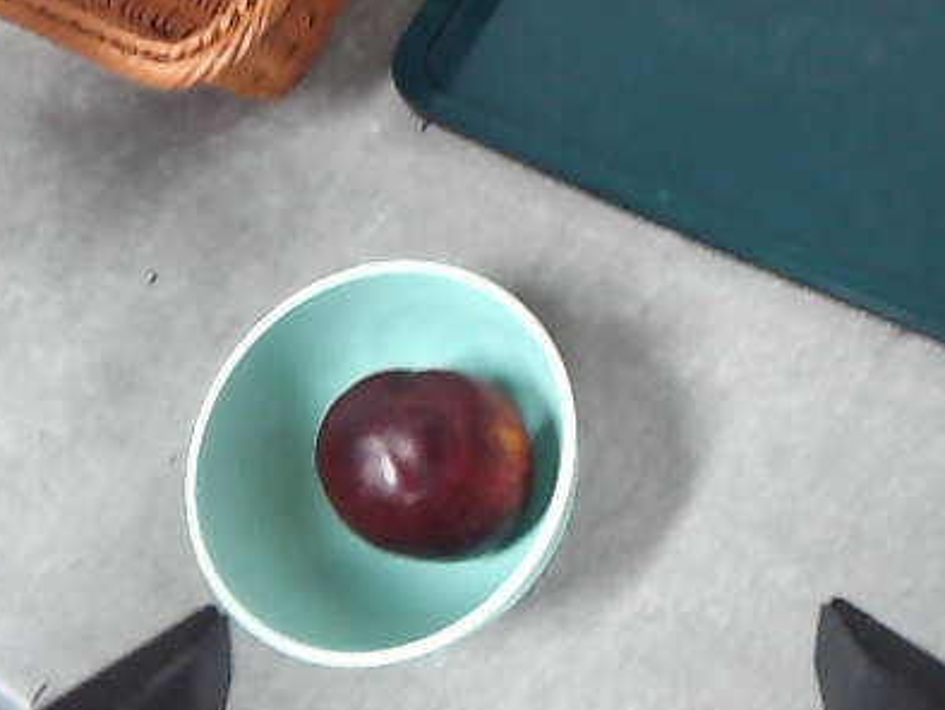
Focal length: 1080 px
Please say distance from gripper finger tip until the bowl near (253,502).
23.4 centimetres away.
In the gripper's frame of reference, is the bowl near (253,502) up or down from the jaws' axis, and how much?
You'd move 8.8 centimetres down.
